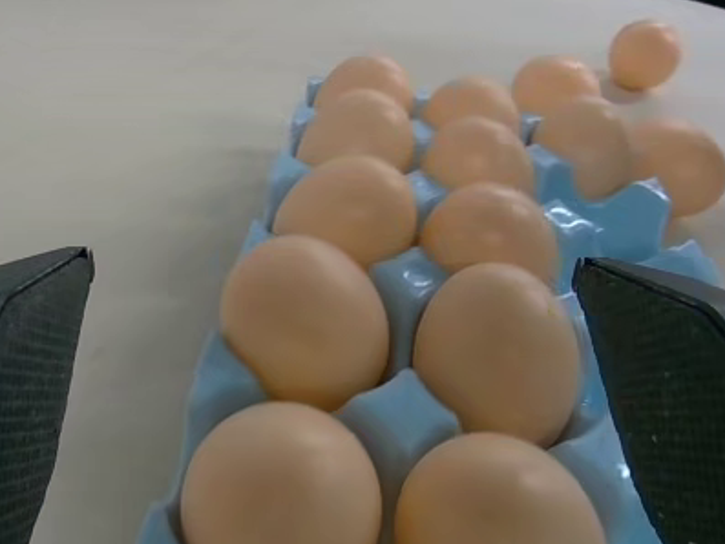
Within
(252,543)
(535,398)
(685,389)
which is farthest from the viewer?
(535,398)

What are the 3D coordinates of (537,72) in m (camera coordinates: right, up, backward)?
(0.071, 0.082, -0.301)

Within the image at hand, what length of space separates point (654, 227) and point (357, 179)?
97mm

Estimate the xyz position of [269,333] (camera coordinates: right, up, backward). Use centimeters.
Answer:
(-1.8, -1.1, -13.4)

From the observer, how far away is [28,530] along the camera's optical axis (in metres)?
0.08

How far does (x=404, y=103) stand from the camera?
23.2cm

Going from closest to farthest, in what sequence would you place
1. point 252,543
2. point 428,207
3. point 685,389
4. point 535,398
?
1. point 685,389
2. point 252,543
3. point 535,398
4. point 428,207

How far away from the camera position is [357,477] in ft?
0.37

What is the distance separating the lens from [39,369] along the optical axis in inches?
3.12

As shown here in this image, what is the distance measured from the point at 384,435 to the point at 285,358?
23 millimetres

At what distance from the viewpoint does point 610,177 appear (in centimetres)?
23.4

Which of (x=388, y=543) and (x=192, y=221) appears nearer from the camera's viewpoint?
(x=388, y=543)

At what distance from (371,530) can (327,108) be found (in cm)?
12.8

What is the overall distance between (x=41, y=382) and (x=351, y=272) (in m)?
0.07

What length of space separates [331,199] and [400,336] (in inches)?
1.42

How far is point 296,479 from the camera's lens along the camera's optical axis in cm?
10.8

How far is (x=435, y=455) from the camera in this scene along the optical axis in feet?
0.38

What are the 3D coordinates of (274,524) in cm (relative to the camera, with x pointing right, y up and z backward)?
(-1.3, -3.7, -10.6)

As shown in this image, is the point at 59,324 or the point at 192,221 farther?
the point at 192,221

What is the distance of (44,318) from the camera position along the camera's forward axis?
0.08 metres

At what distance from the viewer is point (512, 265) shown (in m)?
0.16

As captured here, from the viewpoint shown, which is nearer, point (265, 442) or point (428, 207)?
point (265, 442)
